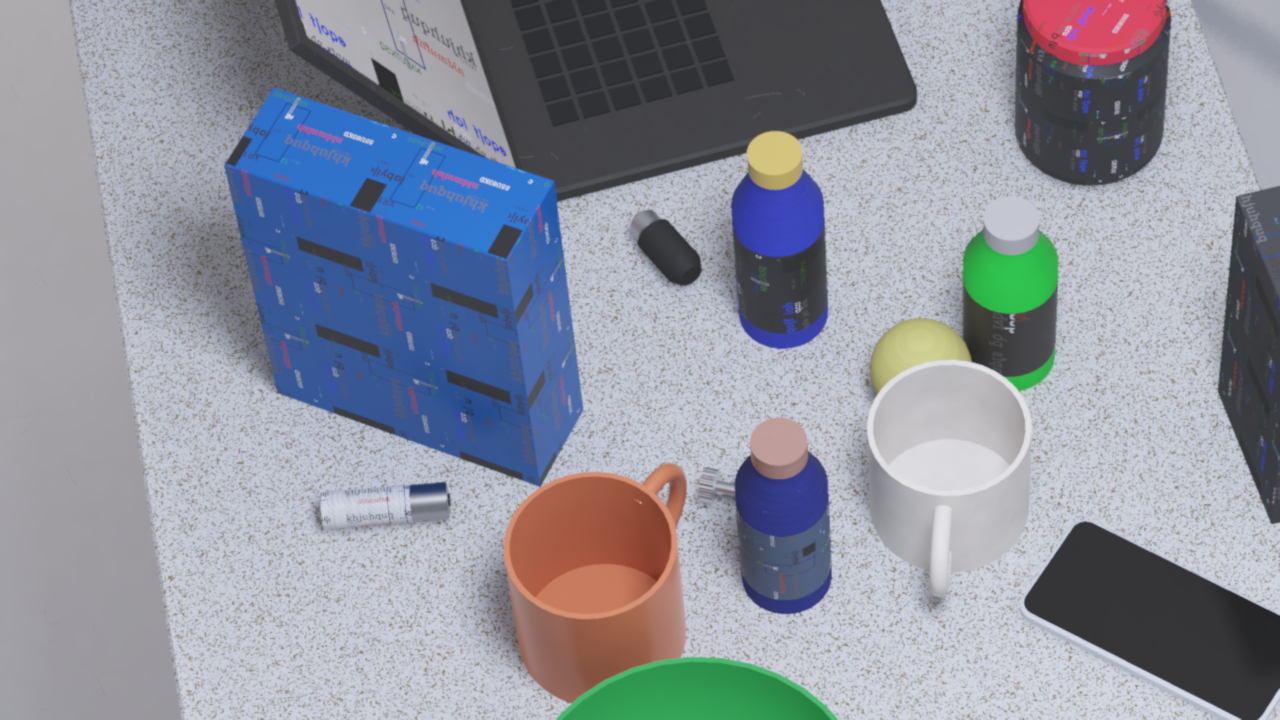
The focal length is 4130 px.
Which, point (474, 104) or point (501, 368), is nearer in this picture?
point (501, 368)

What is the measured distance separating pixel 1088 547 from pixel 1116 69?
0.272m

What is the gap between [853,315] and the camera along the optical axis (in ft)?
7.709

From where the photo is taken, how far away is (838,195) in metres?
2.399

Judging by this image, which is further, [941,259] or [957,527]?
[941,259]

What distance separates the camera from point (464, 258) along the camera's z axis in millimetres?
2137

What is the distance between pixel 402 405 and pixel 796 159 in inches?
10.28

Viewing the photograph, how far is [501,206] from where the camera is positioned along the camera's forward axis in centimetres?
214.1

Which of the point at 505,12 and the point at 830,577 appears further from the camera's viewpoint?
the point at 505,12

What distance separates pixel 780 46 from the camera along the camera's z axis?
2450 millimetres

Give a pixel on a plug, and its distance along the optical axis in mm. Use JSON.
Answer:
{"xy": [666, 248], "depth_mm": 2357}

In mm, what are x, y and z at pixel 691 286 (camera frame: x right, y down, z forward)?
(30, -42, 2368)

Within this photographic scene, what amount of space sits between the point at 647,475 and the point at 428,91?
0.840 feet

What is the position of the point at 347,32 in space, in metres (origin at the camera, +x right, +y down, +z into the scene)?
(-0.163, -0.182, 2.296)

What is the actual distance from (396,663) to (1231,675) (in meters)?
0.448

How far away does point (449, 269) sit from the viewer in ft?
7.062

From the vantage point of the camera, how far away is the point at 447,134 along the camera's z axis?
2.339 meters

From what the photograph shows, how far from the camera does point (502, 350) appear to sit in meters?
2.194
